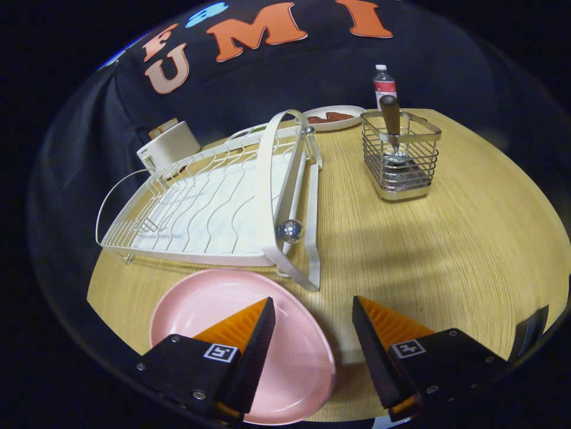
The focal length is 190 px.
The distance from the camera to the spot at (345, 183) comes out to 0.260 meters.
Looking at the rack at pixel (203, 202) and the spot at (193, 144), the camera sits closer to the rack at pixel (203, 202).
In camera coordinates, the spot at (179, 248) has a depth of 0.269 meters.
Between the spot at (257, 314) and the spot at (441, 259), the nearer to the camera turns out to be the spot at (257, 314).
